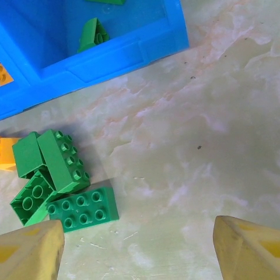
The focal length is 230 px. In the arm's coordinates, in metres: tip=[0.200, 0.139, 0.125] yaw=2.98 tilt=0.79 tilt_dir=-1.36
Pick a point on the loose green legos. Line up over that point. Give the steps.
Loose green legos: at (65, 186)
Where the gripper would land: (184, 216)
Offset right in the picture ≈ -0.100 m
Offset up in the picture ≈ 0.029 m
Picture right, in the arm's axes = (cos(yaw), sin(yaw)) = (cos(2.98), sin(2.98)) = (-0.987, 0.161)
Picture up, in the arm's axes = (-sin(yaw), cos(yaw)) = (-0.161, -0.987)
Move = offset right × picture right + offset up × picture up = -0.100 × (-0.987, 0.161) + 0.029 × (-0.161, -0.987) = (0.094, -0.045) m
Goal = tip + move = (0.200, 0.139) + (0.094, -0.045) = (0.294, 0.094) m
Length of the move = √(0.094² + (-0.045)²) = 0.104 m
Already lined up (within 0.02 m)? 0.104 ≥ 0.02, so no
